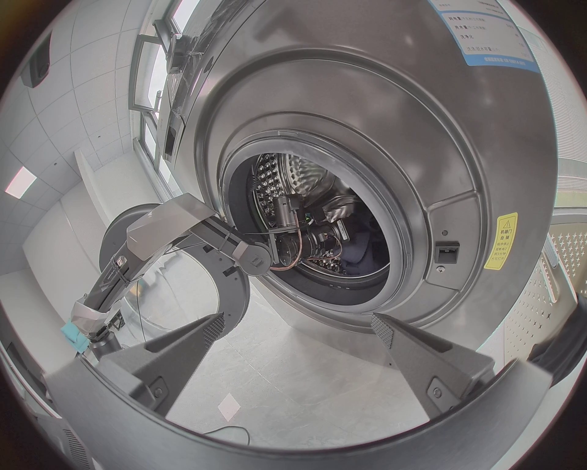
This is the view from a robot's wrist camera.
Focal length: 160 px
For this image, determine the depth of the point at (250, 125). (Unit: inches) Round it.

6 inches.

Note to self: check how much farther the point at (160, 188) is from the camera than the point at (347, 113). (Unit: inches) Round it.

102 inches.

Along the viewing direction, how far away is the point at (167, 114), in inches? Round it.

7 inches.

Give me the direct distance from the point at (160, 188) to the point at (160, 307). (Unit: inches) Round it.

142 inches.

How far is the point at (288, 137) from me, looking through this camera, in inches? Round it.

5 inches.

